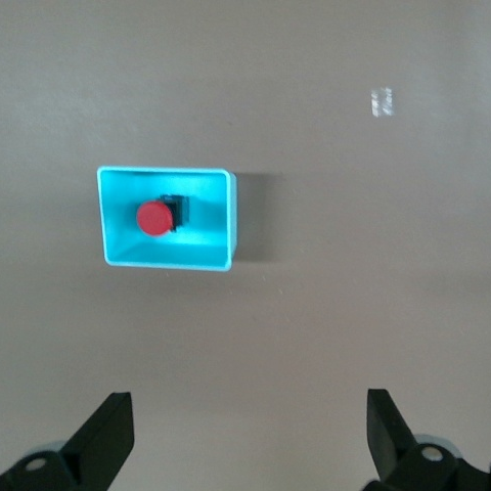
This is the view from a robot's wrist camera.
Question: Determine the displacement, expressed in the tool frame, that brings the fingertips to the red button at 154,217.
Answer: Move 4.7 in left, 2.9 in up and 10.3 in forward.

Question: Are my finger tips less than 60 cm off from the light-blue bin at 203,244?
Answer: Yes.

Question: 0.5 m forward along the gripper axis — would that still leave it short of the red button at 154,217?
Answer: No.

